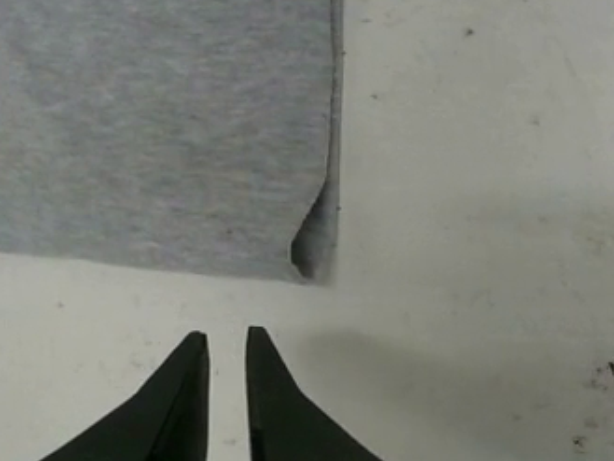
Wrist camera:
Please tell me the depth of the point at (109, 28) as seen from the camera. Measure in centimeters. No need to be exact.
22cm
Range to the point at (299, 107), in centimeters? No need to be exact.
18cm
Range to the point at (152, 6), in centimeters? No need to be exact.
21cm
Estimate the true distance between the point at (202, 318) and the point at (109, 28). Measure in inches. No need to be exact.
4in
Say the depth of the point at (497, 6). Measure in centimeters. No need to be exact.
16cm
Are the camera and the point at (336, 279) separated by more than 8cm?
Yes
